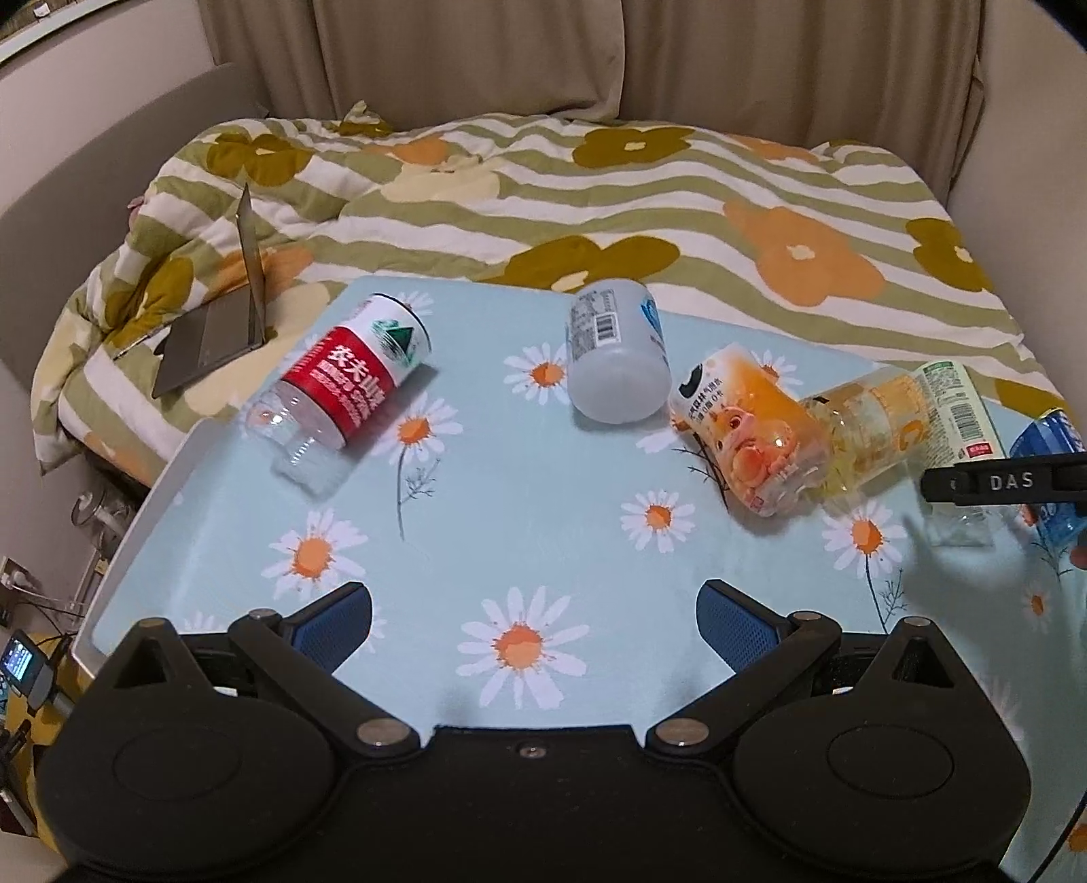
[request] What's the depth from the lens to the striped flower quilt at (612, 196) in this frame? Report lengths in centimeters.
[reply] 82.2 centimeters
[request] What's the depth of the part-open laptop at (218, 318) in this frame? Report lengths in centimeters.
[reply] 75.9 centimeters
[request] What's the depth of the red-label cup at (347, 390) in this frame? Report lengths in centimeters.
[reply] 28.7 centimeters
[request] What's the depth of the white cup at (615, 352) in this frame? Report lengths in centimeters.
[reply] 27.0 centimeters
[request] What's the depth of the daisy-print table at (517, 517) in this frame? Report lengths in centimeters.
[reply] 28.3 centimeters
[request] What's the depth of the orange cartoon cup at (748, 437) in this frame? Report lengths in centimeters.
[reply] 23.7 centimeters
